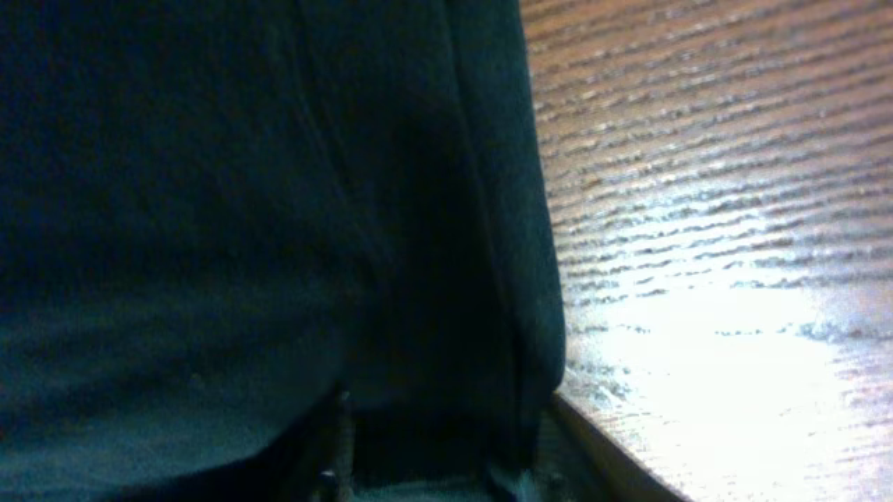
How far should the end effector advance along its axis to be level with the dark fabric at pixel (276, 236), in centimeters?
0.5cm

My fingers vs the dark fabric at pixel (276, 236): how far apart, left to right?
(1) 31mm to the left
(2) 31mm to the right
1

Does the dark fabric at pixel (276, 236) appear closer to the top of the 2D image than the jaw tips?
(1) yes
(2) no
1

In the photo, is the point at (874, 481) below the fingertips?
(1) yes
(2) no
1

